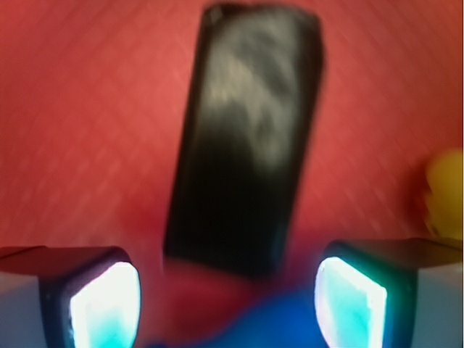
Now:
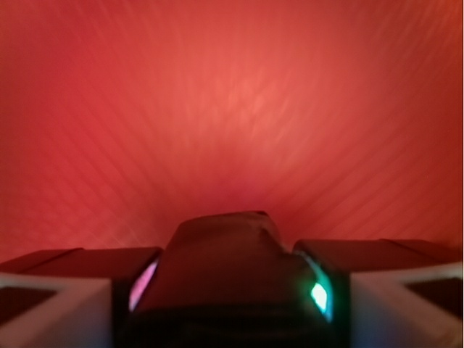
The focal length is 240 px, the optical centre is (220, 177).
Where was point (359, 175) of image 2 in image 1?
[427, 25]
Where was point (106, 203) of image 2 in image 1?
[80, 75]
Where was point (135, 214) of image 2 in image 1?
[121, 87]
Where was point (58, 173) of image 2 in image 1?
[17, 42]
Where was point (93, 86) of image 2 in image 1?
out of view
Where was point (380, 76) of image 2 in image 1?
out of view
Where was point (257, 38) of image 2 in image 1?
out of view
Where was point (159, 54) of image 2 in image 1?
out of view
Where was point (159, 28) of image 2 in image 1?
out of view
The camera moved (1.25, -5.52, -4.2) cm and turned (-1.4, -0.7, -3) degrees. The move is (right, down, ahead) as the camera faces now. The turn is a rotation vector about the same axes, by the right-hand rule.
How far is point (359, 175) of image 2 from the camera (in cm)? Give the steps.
Same point in image 1: (427, 25)
Lens distortion: too large to triangulate
Depth ≈ 12.0 cm
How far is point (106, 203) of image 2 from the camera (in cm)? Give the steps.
Same point in image 1: (80, 75)
Lens distortion: too large to triangulate
Depth ≈ 12.5 cm
